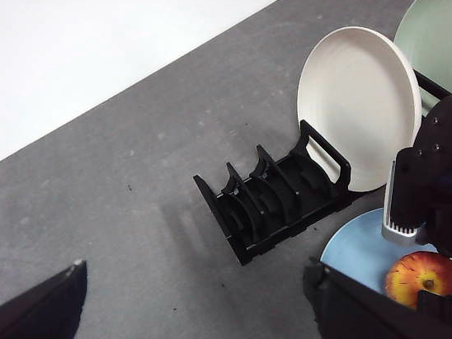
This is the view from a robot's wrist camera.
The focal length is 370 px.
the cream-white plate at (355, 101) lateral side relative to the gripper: right
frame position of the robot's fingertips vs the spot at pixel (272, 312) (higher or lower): higher
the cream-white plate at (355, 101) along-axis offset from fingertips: 37.8 centimeters
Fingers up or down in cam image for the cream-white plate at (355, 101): up
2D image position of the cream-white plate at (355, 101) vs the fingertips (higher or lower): higher
